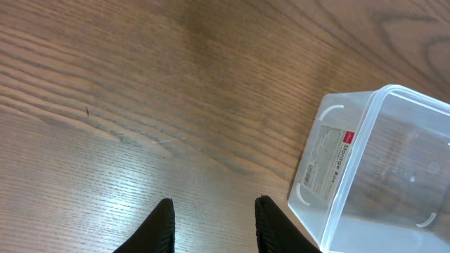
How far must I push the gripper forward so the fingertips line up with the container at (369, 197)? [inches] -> 8
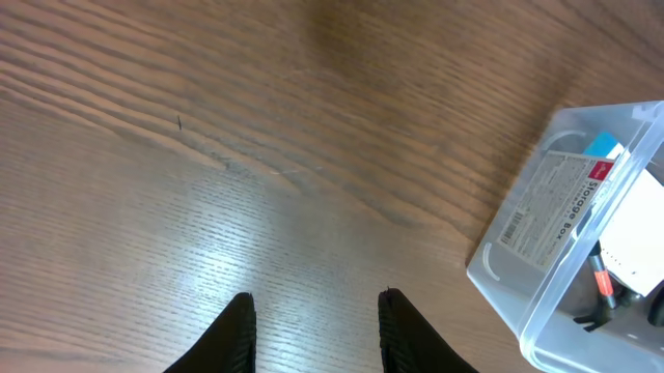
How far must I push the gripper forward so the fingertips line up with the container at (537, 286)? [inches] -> 4
